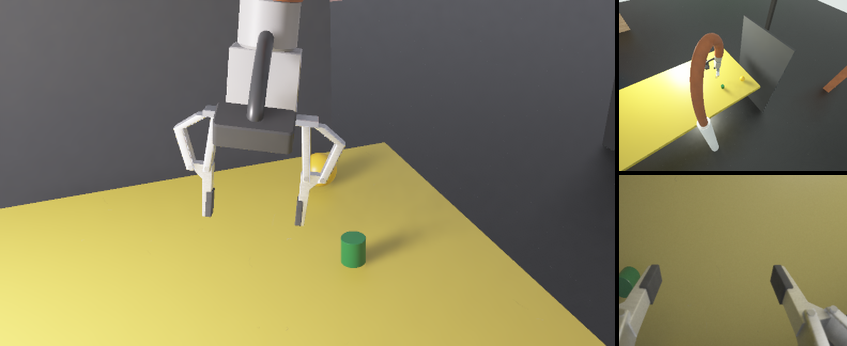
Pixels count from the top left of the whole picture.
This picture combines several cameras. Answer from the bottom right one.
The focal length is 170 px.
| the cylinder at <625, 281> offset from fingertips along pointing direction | 2.8 centimeters. |
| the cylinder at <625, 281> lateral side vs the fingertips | Left. |
